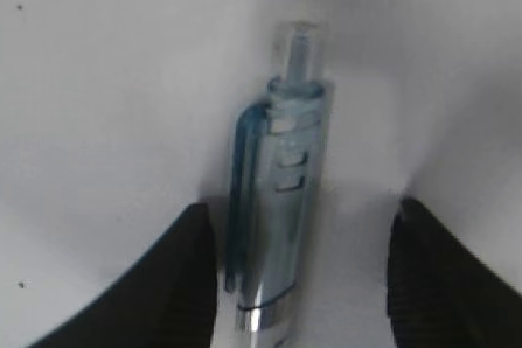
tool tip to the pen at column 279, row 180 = 0.7 in
